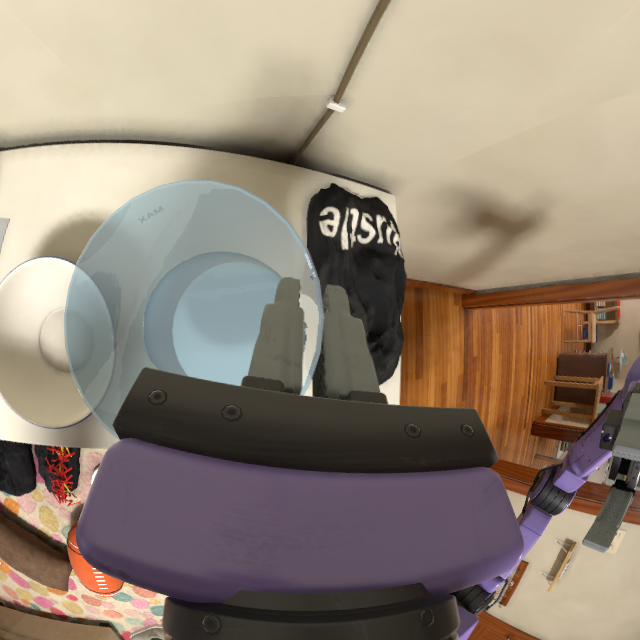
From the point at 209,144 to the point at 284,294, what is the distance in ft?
1.025

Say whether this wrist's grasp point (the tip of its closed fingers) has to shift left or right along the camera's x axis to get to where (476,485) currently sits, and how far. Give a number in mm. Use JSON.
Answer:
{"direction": "right", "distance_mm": 42}

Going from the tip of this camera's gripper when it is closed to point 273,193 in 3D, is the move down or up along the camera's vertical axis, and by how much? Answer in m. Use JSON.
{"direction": "up", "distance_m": 0.152}

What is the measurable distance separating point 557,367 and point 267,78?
412.9 cm

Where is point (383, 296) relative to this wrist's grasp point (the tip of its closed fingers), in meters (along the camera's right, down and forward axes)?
(0.088, -0.022, 0.209)

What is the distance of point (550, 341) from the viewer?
8.612 feet

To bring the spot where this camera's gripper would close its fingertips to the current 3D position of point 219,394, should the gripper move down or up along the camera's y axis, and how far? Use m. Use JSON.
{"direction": "down", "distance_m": 0.026}

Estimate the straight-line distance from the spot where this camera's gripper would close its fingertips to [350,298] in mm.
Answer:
199

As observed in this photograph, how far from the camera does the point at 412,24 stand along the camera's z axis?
0.132 m

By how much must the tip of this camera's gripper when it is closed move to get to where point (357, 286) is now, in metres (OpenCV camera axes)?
(0.053, -0.034, 0.204)

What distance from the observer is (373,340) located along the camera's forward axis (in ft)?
1.162

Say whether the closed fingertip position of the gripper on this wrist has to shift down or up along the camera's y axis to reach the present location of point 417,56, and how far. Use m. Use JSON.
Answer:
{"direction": "up", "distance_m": 0.227}

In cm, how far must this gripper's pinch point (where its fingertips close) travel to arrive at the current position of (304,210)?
24.4

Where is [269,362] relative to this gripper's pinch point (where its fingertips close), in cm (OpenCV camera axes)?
(-1.0, 2.2, -6.5)

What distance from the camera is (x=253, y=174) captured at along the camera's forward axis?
324mm

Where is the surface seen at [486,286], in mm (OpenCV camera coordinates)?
(937, -189, 1417)

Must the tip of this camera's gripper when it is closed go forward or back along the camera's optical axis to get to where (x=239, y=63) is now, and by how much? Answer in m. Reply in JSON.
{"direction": "forward", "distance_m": 0.027}

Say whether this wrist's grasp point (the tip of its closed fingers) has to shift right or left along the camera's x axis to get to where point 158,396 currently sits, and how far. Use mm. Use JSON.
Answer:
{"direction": "left", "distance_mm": 30}

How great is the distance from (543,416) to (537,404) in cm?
25.5

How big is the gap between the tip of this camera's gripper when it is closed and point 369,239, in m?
0.245
